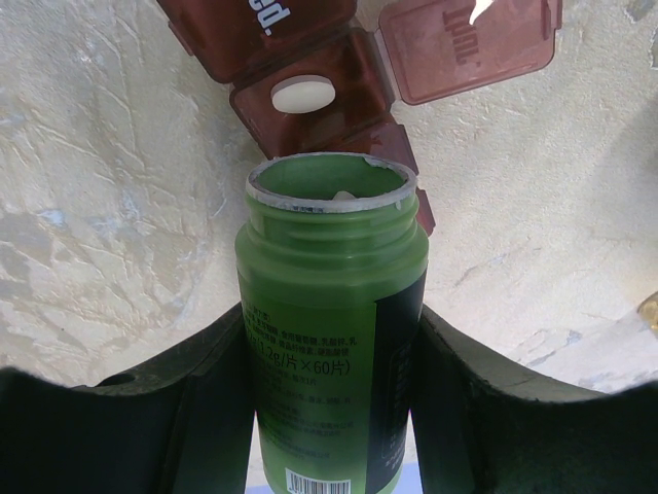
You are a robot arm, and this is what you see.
**What would you say the width of the white pill at (302,93) is (m)? Tell me briefly.**
Maybe 0.010 meters.

**Give me the longest visible dimension of the white pill at (302,93). (Unit: m) Answer in a sentence.**
I'd say 0.017 meters.

